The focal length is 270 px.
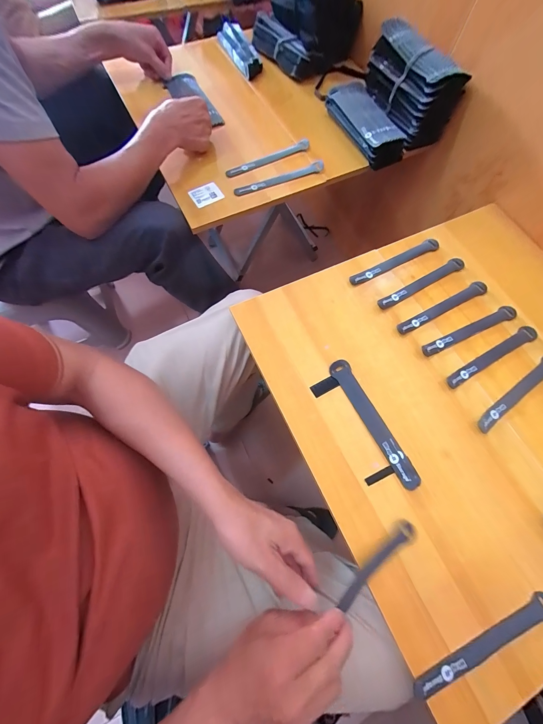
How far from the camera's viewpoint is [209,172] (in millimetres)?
595

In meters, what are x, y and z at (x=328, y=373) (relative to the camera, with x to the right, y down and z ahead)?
(0.090, 0.018, 0.423)

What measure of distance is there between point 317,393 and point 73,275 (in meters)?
0.541

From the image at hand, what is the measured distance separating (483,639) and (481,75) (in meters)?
0.897

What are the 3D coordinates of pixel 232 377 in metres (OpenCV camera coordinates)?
(-0.071, 0.027, 0.489)

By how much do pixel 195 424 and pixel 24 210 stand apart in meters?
0.473

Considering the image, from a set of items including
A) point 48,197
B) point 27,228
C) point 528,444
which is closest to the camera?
point 528,444

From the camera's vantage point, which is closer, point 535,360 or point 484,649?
point 484,649

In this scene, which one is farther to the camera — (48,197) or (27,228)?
(27,228)

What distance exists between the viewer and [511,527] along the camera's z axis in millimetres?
356

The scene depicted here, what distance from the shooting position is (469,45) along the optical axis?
0.492 metres

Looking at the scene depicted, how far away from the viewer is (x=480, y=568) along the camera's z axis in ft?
1.130

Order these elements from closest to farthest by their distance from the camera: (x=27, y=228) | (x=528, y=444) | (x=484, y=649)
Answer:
(x=484, y=649), (x=528, y=444), (x=27, y=228)

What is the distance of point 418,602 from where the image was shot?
1.075 ft

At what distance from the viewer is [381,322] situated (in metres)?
0.464

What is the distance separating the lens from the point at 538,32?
45.7 centimetres

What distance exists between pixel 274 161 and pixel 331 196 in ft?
1.784

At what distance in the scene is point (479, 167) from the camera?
0.568 meters

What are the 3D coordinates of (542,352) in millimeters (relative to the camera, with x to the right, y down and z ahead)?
(445, -15, 446)

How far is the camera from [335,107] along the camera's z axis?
62.5 cm

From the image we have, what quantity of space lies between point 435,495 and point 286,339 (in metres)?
0.300

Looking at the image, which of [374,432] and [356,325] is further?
[356,325]

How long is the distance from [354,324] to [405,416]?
16.5 cm
